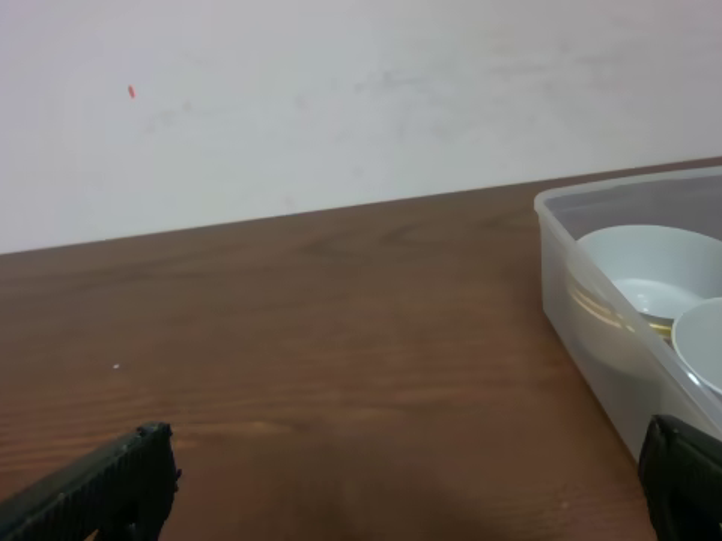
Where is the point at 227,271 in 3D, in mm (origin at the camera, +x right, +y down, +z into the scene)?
(-136, 1, 516)

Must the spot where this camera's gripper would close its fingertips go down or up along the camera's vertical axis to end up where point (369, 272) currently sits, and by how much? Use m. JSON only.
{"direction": "up", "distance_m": 0.032}

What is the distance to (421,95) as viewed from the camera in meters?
0.552

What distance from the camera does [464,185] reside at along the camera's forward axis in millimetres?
610

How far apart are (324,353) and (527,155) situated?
1.243 ft

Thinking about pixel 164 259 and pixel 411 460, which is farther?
pixel 164 259

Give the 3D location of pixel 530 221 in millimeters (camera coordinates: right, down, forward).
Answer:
(185, -53, 520)

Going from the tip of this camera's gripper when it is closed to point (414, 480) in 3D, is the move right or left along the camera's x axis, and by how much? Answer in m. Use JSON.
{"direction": "right", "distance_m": 0.024}

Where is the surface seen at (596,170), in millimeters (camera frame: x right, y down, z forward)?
(304, -129, 607)

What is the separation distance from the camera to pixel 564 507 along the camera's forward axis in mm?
246

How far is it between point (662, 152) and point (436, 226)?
1.071 ft

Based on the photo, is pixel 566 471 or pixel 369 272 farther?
pixel 369 272

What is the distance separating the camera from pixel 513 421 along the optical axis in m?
0.299

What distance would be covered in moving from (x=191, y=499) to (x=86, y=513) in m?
0.241

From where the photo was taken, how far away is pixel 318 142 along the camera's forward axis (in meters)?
0.575

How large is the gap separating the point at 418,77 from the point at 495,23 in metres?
0.099

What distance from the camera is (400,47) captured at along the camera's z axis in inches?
20.72

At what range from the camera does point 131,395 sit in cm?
37.2

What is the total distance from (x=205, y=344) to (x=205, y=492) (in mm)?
145

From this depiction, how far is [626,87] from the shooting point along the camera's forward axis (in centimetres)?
55.6

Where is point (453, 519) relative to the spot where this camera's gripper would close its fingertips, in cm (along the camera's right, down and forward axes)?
(4.2, 9.7, 15.7)

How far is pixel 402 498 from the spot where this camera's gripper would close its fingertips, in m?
0.196

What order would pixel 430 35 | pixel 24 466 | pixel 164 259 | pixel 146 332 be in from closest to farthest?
pixel 24 466 < pixel 146 332 < pixel 430 35 < pixel 164 259

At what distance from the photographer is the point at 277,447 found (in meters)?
0.311

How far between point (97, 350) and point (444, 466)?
0.312 meters

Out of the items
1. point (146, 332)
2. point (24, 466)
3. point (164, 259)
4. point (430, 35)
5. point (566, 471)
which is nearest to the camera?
point (566, 471)

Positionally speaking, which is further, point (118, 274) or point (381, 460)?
point (118, 274)
